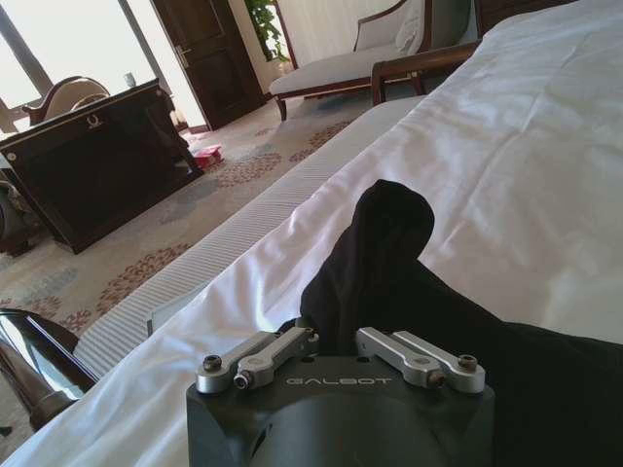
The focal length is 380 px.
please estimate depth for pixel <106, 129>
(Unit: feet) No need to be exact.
9 feet
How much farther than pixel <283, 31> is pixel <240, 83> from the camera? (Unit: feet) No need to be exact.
2 feet
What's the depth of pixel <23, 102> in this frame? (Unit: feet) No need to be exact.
13 feet
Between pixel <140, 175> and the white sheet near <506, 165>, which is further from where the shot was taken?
pixel <140, 175>
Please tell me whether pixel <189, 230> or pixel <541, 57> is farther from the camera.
pixel <189, 230>
